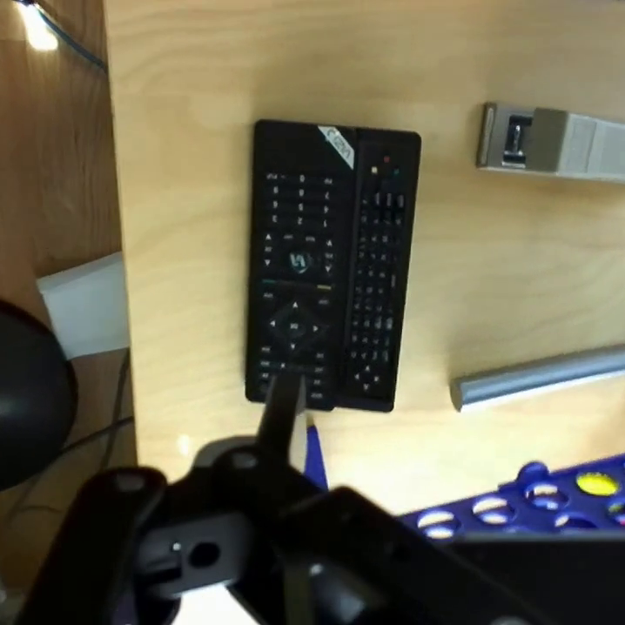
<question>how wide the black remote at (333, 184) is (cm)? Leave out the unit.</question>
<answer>8.6</answer>
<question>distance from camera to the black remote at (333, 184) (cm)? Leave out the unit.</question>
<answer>33.7</answer>
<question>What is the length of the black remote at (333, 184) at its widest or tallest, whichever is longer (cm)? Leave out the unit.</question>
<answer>15.5</answer>
